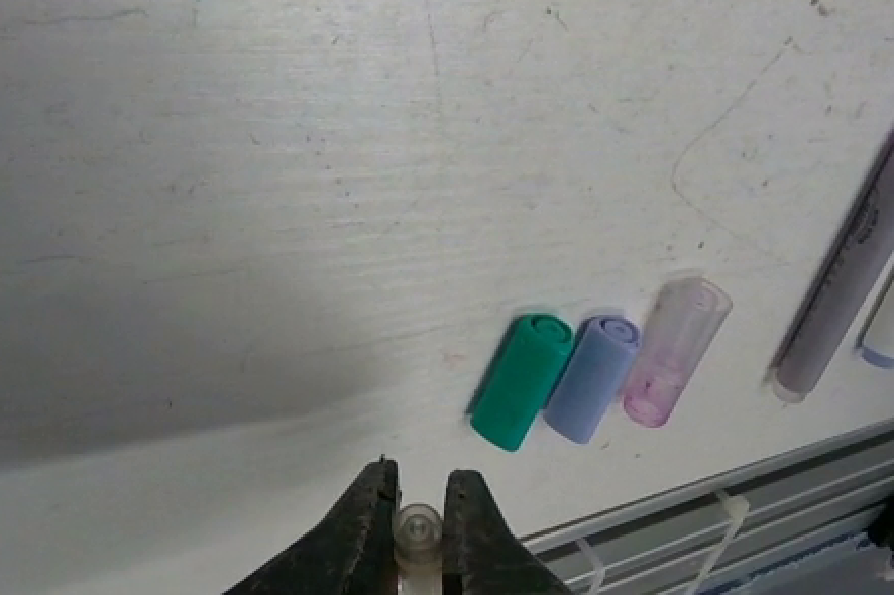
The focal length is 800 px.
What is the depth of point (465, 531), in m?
0.108
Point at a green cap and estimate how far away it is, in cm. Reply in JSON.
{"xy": [521, 380], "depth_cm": 16.9}
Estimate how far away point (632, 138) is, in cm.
14.3
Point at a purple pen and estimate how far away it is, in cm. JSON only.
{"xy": [888, 206], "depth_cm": 18.2}
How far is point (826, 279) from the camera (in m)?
0.204
